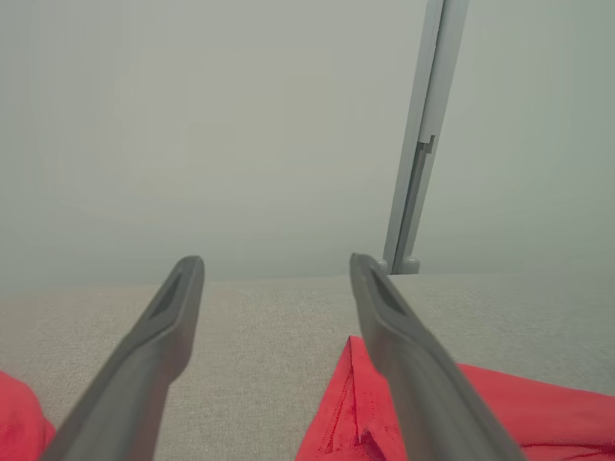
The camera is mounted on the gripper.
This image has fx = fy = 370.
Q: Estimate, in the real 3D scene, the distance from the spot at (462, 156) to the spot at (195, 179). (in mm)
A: 515 mm
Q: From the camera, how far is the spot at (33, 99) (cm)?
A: 53.6 cm
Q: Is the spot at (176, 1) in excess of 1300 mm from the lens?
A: no
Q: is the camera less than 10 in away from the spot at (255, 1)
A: no
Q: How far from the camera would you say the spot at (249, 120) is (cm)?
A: 62.3 cm
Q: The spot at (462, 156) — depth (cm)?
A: 74.3 cm
